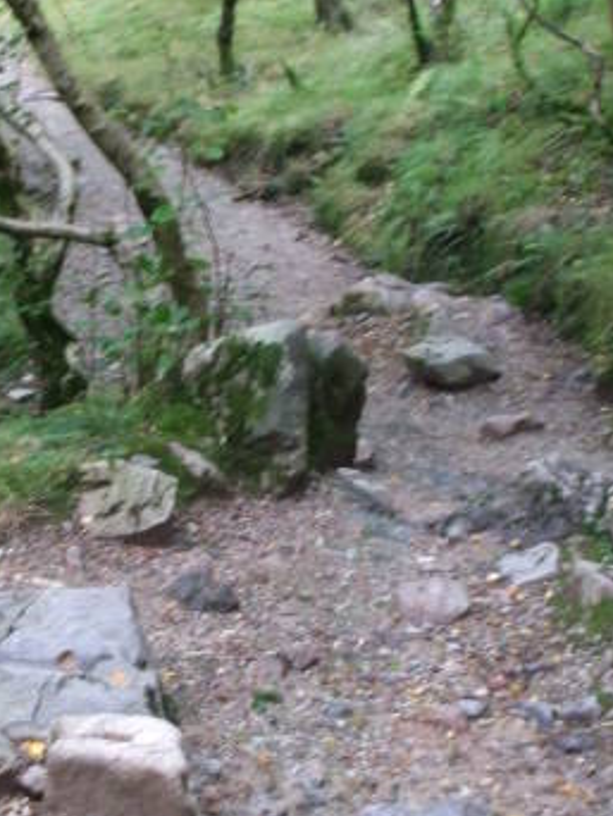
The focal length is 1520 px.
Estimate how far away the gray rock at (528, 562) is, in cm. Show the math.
Opposite edges: (498, 575), (560, 557)
Real size ≈ 26.8 cm
Size in the image = √((560 − 498)² + (575 − 557)²) = 65 px
Depth = focal length × real size / size in the image = 1520 × 26.8 / 65 = 626.7 cm
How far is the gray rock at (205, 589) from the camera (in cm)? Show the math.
Opposite edges: (169, 594), (238, 594)
Real size ≈ 27.5 cm
Size in the image = 238 − 169 = 69 px
Depth = focal length × real size / size in the image = 1520 × 27.5 / 69 = 605.8 cm
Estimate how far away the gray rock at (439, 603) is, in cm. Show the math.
Opposite edges: (397, 600), (472, 600)
Real size ≈ 29.9 cm
Size in the image = 472 − 397 = 75 px
Depth = focal length × real size / size in the image = 1520 × 29.9 / 75 = 606.0 cm
